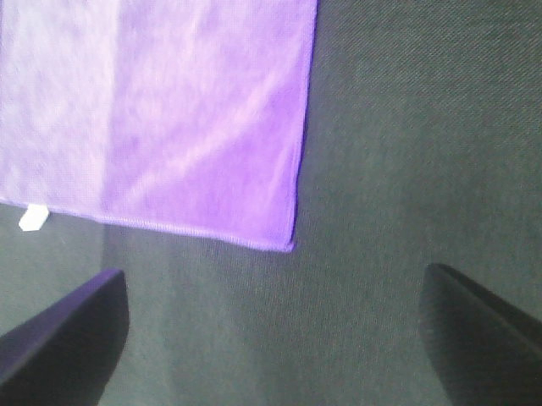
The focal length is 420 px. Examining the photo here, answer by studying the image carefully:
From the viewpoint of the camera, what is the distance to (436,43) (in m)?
0.257

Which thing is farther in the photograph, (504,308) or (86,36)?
(86,36)

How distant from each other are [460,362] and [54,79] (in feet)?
1.282

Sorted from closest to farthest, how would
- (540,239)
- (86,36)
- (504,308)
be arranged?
(504,308) < (540,239) < (86,36)

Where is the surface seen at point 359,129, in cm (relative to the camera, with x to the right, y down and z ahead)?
(5.8, -3.8, 27.8)

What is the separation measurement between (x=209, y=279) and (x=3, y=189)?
239mm

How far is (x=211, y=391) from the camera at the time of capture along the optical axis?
0.334m

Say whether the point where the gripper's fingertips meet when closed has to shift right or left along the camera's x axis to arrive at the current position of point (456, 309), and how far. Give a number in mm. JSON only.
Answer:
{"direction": "right", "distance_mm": 43}

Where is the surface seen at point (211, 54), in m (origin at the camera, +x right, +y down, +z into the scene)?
(-0.045, -0.100, 0.316)

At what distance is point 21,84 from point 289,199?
0.282m

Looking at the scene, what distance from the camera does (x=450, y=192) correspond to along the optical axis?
0.847ft

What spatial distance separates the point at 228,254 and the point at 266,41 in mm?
158

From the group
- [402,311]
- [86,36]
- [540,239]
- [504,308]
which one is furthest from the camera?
[86,36]

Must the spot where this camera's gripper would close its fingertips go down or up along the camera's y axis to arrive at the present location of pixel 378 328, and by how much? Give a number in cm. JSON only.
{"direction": "down", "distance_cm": 6.1}

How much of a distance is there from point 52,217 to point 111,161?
0.088m

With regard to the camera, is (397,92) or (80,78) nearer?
(397,92)

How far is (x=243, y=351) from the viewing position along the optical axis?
320mm

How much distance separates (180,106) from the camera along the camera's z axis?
1.083 ft

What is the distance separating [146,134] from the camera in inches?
13.57

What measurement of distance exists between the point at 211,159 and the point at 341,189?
0.103 meters

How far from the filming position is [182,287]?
33.9 cm

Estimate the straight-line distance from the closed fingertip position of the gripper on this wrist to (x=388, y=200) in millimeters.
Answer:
171

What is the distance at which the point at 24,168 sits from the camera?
40.1 centimetres

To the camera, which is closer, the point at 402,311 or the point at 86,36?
the point at 402,311

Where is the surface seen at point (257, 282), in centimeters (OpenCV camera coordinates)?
(-1.0, 6.9, 31.3)

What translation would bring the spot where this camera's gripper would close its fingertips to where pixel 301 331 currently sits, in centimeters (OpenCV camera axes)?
(2.1, 7.0, 18.1)

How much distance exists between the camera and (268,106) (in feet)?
0.988
